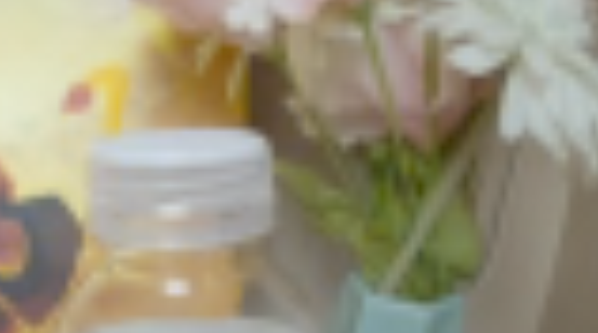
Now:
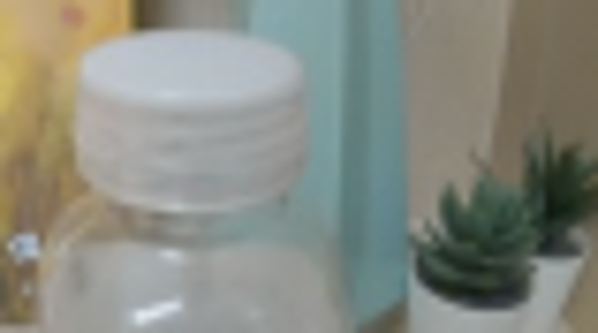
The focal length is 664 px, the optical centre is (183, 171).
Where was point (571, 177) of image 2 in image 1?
out of view
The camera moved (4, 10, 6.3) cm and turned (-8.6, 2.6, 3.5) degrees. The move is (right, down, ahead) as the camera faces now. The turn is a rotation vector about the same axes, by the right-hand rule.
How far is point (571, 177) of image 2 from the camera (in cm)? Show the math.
Match in image 1: out of view, so can't triangulate
Estimated depth ≈ 28.4 cm
